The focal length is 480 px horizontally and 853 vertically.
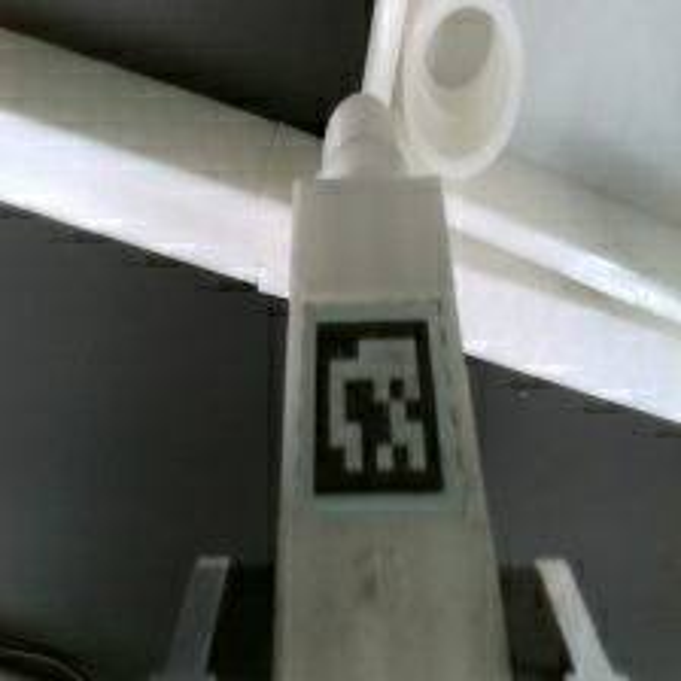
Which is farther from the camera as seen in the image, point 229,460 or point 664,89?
point 229,460

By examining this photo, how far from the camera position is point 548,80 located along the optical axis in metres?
0.16

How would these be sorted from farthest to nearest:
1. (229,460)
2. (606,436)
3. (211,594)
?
1. (229,460)
2. (606,436)
3. (211,594)

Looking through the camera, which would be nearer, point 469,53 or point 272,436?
point 469,53

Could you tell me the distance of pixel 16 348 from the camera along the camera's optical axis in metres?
0.23

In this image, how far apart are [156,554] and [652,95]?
0.27 meters

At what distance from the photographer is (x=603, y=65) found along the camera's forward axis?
0.511 ft

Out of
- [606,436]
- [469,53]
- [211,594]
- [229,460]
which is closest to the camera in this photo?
[211,594]

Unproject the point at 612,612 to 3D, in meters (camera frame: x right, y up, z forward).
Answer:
(0.148, -0.086, 0.267)

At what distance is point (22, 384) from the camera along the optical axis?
9.40 inches

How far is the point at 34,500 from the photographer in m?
0.27

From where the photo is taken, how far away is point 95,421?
9.65 inches

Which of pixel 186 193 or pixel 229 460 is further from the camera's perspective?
pixel 229 460

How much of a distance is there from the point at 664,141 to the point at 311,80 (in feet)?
0.40

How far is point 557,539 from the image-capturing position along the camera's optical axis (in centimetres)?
24.8

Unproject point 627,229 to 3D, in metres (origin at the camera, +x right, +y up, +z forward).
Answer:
(0.097, 0.020, 0.165)

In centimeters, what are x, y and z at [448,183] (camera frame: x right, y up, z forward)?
(3.2, 2.7, 15.1)

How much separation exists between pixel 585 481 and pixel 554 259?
4.13 inches

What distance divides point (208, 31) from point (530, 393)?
0.513 feet

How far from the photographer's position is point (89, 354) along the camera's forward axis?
0.747 ft

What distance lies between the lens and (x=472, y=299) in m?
0.16

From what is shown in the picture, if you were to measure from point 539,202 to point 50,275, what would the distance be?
0.20 metres

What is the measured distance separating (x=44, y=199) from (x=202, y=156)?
53 millimetres
